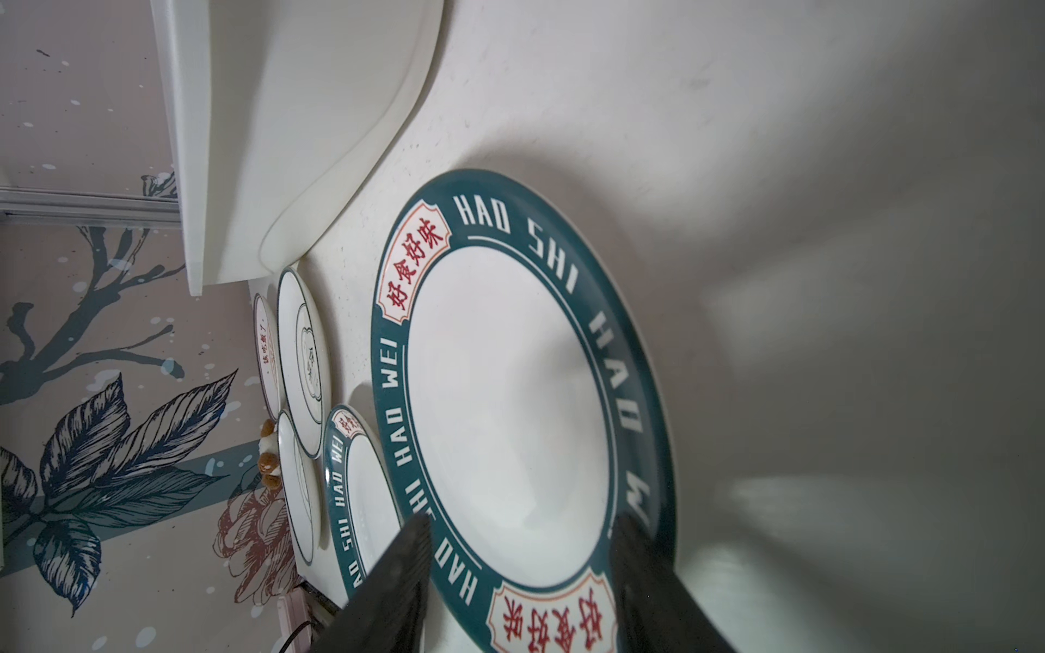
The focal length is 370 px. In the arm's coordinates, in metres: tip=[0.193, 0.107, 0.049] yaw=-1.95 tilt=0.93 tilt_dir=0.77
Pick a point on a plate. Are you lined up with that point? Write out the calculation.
Plate: at (524, 425)
Where the gripper would land if it went straight down: (599, 481)
Gap right in the image ~ -0.036 m
Gap up in the image ~ 0.006 m
Image right, in the arm's axes = (cos(yaw), sin(yaw)) = (cos(-1.95), sin(-1.95)) = (-0.370, -0.929)
Image up, in the arm's axes = (-sin(yaw), cos(yaw)) = (0.929, -0.370)
Move = gap right * image right + gap up * image up = -0.036 * (-0.370, -0.929) + 0.006 * (0.929, -0.370) = (0.019, 0.031) m
New position = tip + move = (0.193, 0.107) + (0.019, 0.031) = (0.212, 0.138) m
Length of the move = sqrt(0.019**2 + 0.031**2) = 0.036 m
Lined up (within 0.02 m)? 0.036 >= 0.02, so no
